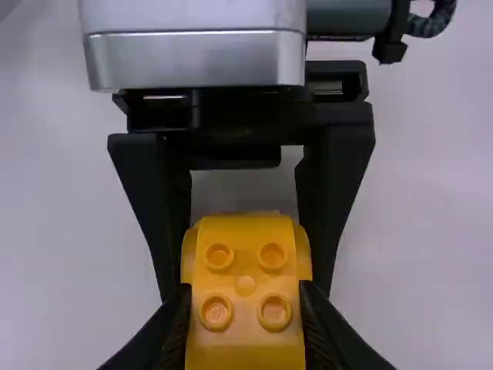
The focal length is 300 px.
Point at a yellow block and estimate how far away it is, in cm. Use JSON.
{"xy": [245, 262], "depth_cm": 9.1}
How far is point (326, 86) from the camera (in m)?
0.121
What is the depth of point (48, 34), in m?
0.291
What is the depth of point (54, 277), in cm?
15.2
